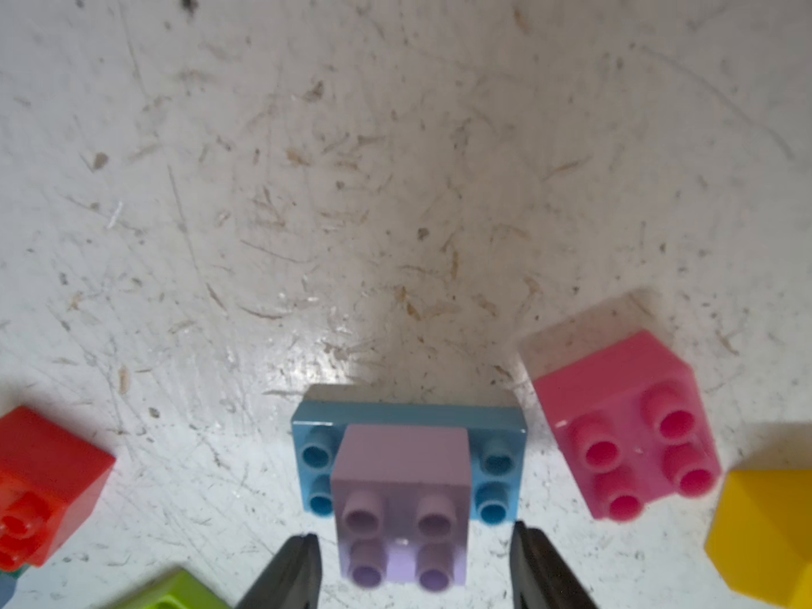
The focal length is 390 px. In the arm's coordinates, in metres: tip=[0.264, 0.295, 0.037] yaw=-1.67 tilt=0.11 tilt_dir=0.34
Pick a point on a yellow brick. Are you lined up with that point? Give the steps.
Yellow brick: pixel (809, 545)
Where the gripper would land: (409, 559)
Error right in the picture ≈ 0.096 m
Error up in the picture ≈ 0.006 m
Picture right, in the arm's axes = (cos(yaw), sin(yaw)) = (cos(-1.67), sin(-1.67)) = (-0.099, -0.995)
Picture up, in the arm's axes = (-sin(yaw), cos(yaw)) = (0.995, -0.099)
Move = error right × picture right + error up × picture up = 0.096 × (-0.099, -0.995) + 0.006 × (0.995, -0.099) = (-0.004, -0.096) m
Goal = tip + move = (0.264, 0.295) + (-0.004, -0.096) = (0.260, 0.199) m
Distance to move = √((-0.004)² + (-0.096)²) = 0.096 m
Lined up (within 0.02 m)? 0.096 ≥ 0.02, so no
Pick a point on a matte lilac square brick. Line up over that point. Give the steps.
Matte lilac square brick: pixel (401, 479)
Where the gripper would land: (409, 559)
Error right in the picture ≈ -0.001 m
Error up in the picture ≈ 0.022 m
Picture right, in the arm's axes = (cos(yaw), sin(yaw)) = (cos(-1.67), sin(-1.67)) = (-0.099, -0.995)
Picture up, in the arm's axes = (-sin(yaw), cos(yaw)) = (0.995, -0.099)
Move = error right × picture right + error up × picture up = -0.001 × (-0.099, -0.995) + 0.022 × (0.995, -0.099) = (0.022, -0.001) m
Goal = tip + move = (0.264, 0.295) + (0.022, -0.001) = (0.286, 0.294) m
Distance to move = √(0.022² + (-0.001)²) = 0.022 m
Lined up to begin with (within 0.02 m)? 0.022 ≥ 0.02, so no
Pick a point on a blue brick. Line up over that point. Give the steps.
Blue brick: pixel (321, 419)
Where the gripper would land: (409, 559)
Error right in the picture ≈ -0.025 m
Error up in the picture ≈ 0.025 m
Picture right, in the arm's axes = (cos(yaw), sin(yaw)) = (cos(-1.67), sin(-1.67)) = (-0.099, -0.995)
Picture up, in the arm's axes = (-sin(yaw), cos(yaw)) = (0.995, -0.099)
Move = error right × picture right + error up × picture up = -0.025 × (-0.099, -0.995) + 0.025 × (0.995, -0.099) = (0.027, 0.022) m
Goal = tip + move = (0.264, 0.295) + (0.027, 0.022) = (0.291, 0.317) m
Distance to move = √(0.027² + 0.022²) = 0.035 m
Lined up to begin with (within 0.02 m)? 0.035 ≥ 0.02, so no
